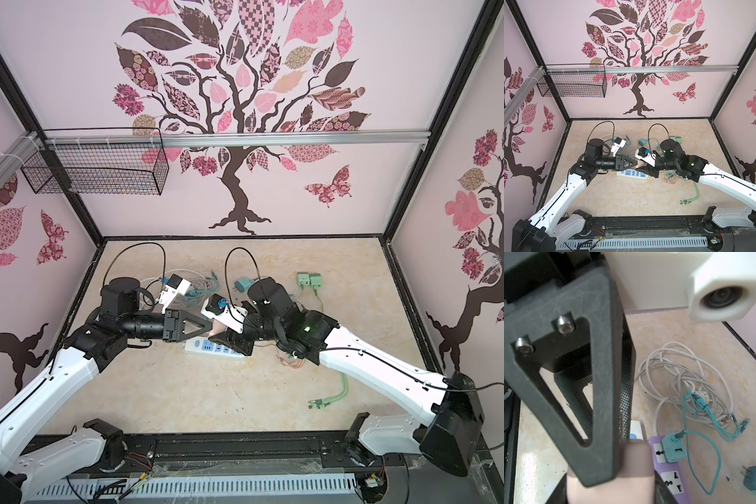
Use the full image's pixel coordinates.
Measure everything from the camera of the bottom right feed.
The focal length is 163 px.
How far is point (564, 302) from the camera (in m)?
0.067
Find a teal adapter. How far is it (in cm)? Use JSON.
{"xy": [673, 448], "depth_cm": 28.3}
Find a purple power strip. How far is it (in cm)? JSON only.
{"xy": [672, 474], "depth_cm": 30.1}
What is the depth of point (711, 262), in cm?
7.5
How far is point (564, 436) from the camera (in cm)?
7.0
